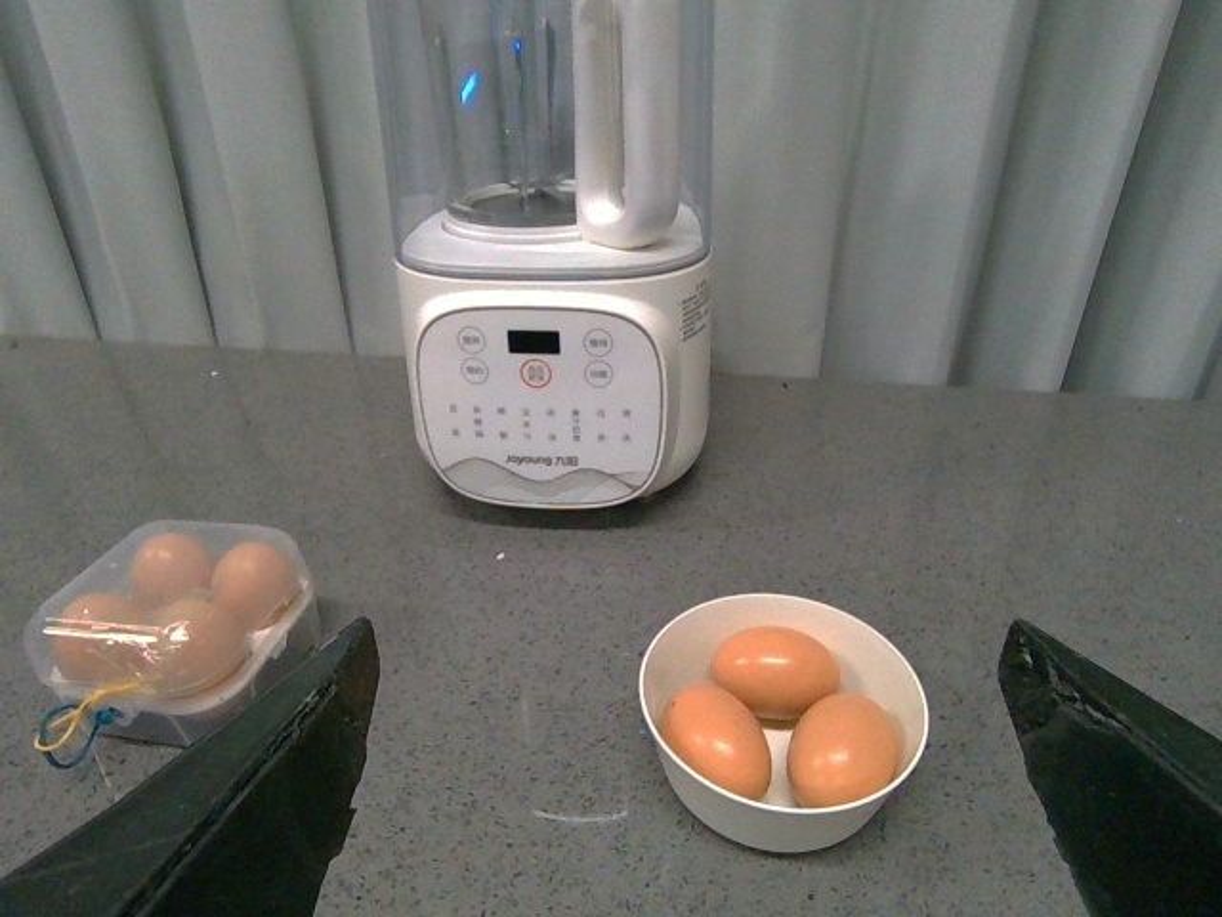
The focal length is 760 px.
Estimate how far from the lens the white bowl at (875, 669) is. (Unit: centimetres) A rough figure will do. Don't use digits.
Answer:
Thirty-four centimetres
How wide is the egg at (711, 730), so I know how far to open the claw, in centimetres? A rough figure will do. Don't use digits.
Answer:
Three centimetres
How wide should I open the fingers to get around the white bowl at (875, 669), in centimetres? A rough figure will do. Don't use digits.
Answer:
Twelve centimetres
